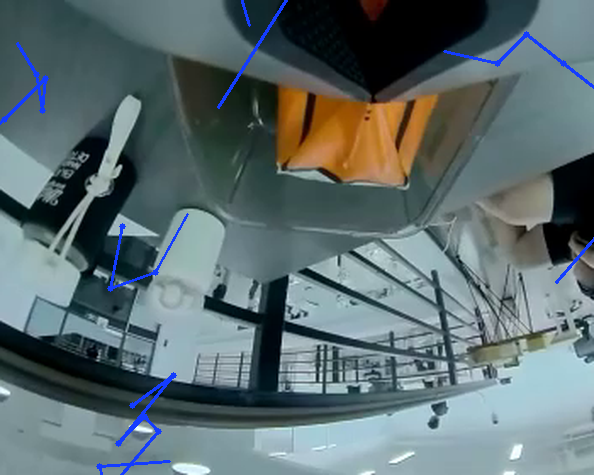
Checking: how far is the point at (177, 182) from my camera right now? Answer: 11.3 inches.
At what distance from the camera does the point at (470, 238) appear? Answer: 59.9 inches.
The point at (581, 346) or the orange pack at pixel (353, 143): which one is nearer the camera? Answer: The orange pack at pixel (353, 143).
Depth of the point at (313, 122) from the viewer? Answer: 5.0 inches.
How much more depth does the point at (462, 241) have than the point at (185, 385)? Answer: 44.2 inches.
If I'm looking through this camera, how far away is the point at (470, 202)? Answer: 9.8 inches.
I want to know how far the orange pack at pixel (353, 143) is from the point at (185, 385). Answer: 20.0 inches.
